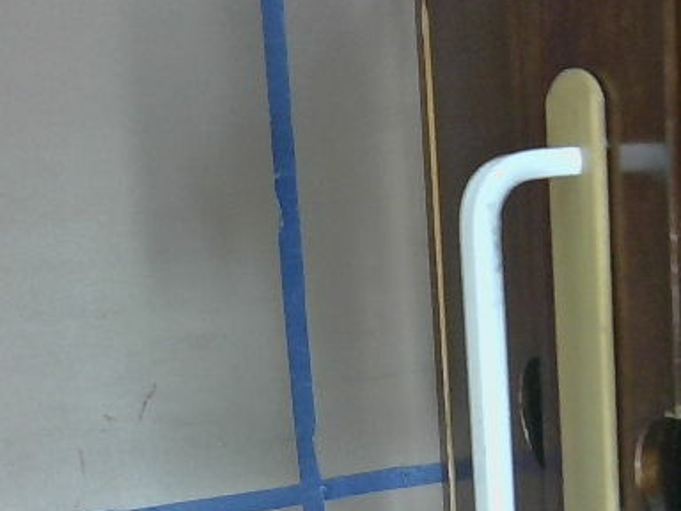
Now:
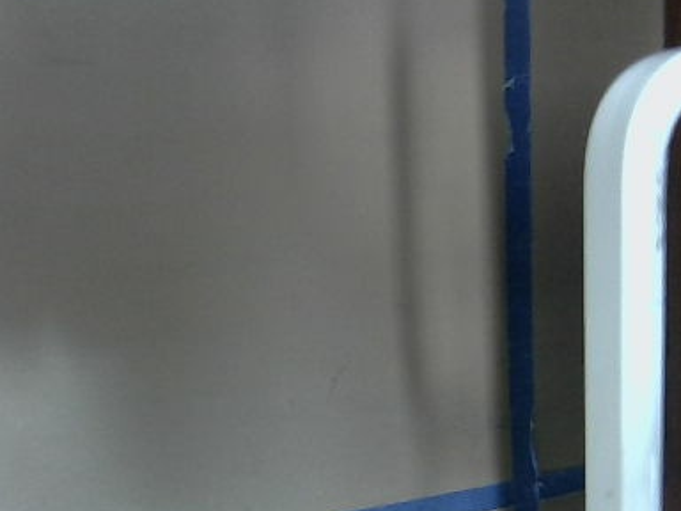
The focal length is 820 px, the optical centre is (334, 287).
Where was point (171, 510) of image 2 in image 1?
[19, 498]
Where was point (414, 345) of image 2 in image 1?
[209, 376]
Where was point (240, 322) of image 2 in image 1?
[69, 358]
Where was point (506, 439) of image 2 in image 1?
[292, 450]
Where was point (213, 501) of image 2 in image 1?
[52, 492]
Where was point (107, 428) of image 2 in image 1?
out of view
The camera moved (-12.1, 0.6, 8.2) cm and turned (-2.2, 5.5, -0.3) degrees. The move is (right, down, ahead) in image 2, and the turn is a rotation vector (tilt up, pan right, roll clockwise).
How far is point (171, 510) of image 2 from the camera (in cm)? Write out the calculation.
In image 1: (19, 498)
Lens distortion: small
Corrected for the turn = (19, 498) rotated by (2.2, -5.5, 0.3) degrees = (-73, 471)
Disparity in x = -73 - 171 = -244 px
Pixels from centre = -73 - 334 = -407 px
Depth = (focal length × move right - pixels from centre × move ahead) / disparity = (820 × (-12.1) - (-407) × 8.2) / (-244) = (-9922 - (-3337.4)) / (-244) = -6584.6 / (-244) = 27.0 cm
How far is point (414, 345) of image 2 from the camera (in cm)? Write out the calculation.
In image 1: (209, 376)
Lens distortion: small
Corrected for the turn = (209, 376) rotated by (2.2, -5.5, 0.3) degrees = (127, 345)
Disparity in x = 127 - 414 = -287 px
Pixels from centre = 127 - 334 = -207 px
Depth = (focal length × move right - pixels from centre × move ahead) / disparity = (820 × (-12.1) - (-207) × 8.2) / (-287) = (-9922 - (-1697.4)) / (-287) = -8224.6 / (-287) = 28.7 cm
